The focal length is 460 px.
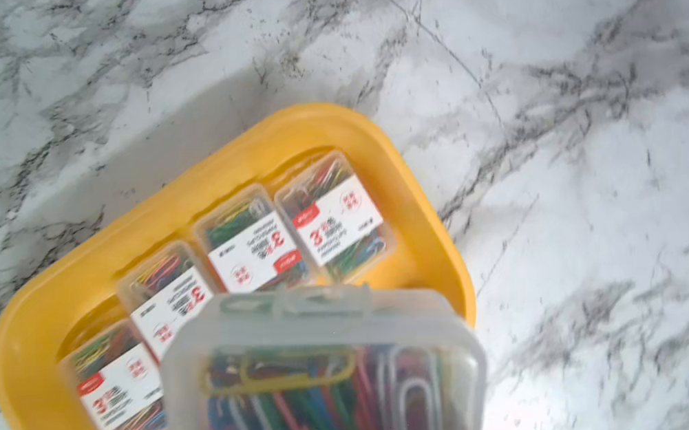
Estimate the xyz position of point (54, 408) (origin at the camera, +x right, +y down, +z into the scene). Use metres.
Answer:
(-0.165, 0.103, 0.246)

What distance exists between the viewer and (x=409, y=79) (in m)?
0.311

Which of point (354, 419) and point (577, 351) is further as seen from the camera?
point (577, 351)

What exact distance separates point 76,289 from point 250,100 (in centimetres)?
15.0

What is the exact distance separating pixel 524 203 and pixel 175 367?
0.942 ft

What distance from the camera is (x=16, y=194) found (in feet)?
0.934

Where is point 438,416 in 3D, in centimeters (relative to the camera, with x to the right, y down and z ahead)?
(1.4, 2.8, 6.6)

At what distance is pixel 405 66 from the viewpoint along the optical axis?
1.020ft

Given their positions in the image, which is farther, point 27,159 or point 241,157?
point 27,159

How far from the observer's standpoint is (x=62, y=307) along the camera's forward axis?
0.258 metres

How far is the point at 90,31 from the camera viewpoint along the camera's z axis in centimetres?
29.5

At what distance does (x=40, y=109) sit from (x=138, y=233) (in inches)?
4.52

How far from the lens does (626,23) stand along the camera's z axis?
0.325 m

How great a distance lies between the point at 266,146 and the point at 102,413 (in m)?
0.174

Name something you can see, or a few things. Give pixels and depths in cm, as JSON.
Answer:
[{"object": "box", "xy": [47, 410], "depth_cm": 24.1}]

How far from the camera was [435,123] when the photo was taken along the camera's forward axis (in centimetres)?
31.0

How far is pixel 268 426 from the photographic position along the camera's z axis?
6.4cm
